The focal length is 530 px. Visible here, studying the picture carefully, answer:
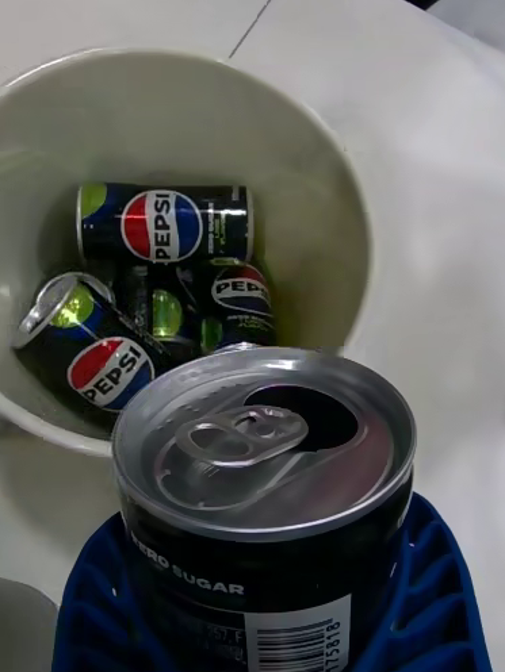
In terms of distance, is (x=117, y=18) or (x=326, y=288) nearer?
(x=326, y=288)

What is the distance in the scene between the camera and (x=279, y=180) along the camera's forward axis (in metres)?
0.32

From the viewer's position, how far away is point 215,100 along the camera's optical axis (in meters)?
0.29

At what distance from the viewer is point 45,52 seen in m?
0.52

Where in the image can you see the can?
(264, 507)

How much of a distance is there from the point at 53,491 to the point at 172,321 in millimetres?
193

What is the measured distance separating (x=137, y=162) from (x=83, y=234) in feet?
0.19

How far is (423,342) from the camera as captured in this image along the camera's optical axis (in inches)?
19.55

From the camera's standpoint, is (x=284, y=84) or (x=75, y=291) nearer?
(x=75, y=291)

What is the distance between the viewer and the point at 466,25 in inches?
67.89

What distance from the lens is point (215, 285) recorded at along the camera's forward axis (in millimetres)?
335

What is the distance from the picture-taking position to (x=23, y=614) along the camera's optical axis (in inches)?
14.32

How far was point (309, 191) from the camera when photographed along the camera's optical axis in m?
0.30

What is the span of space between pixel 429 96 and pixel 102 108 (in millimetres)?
428

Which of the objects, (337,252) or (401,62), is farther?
(401,62)

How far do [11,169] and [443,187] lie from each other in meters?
0.43

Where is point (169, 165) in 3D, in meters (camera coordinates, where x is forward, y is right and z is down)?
(0.339, -0.052, -0.109)

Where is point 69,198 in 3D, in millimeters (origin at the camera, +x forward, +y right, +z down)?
(330, -112, -85)
